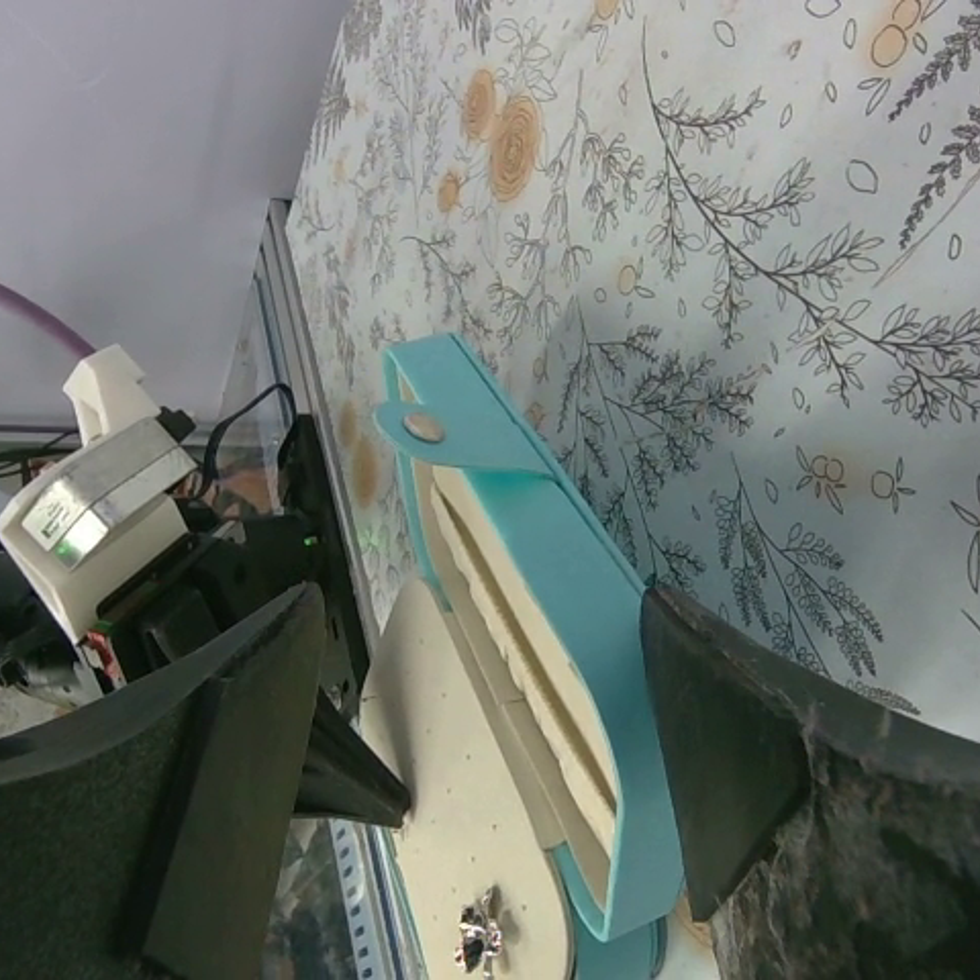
From the tips of the fingers, how far is it to the silver charm at x=482, y=938? Roughly is fine. 153mm
